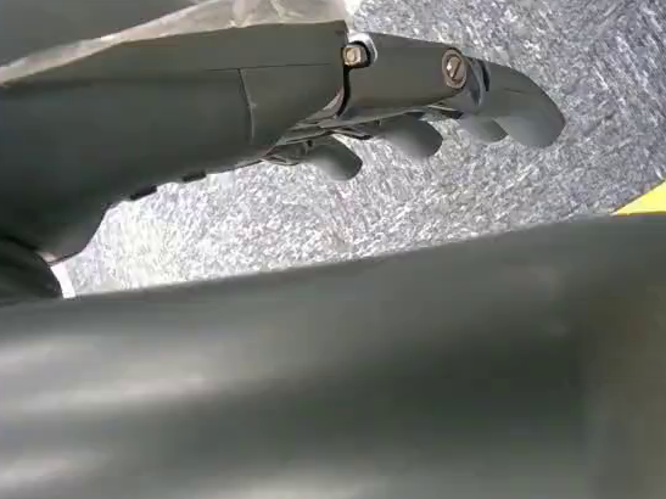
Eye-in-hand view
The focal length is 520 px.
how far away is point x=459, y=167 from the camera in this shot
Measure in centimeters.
70.9 cm
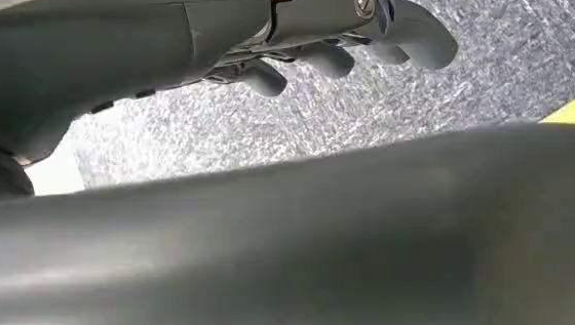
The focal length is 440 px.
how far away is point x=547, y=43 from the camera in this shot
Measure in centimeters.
53.2 cm
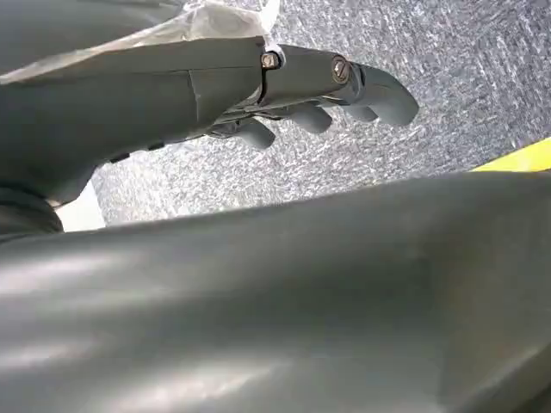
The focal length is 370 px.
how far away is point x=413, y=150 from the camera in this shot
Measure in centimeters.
63.3 cm
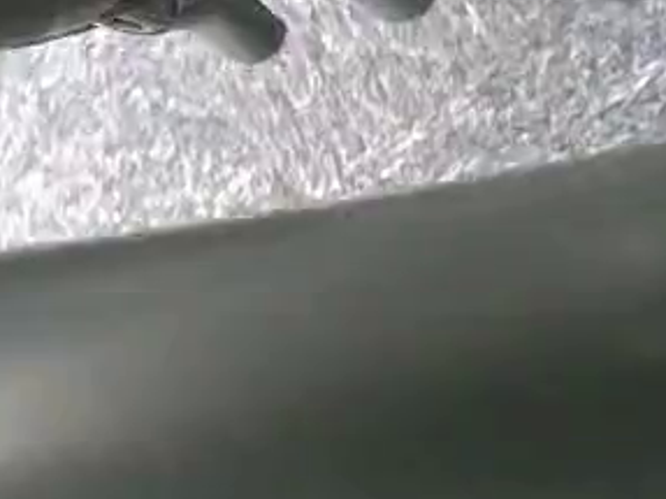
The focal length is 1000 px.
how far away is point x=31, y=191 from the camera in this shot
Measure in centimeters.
117.2 cm
